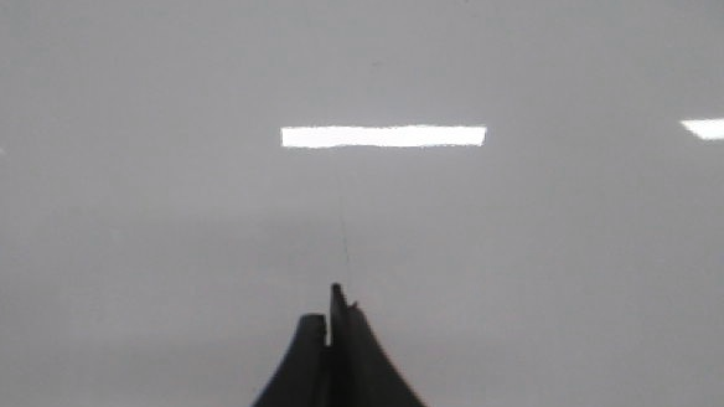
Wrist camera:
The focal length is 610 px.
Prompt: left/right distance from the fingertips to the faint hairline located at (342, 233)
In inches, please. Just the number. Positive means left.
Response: -0.2

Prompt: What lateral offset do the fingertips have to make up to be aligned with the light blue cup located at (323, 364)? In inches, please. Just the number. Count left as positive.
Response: no light blue cup in this image

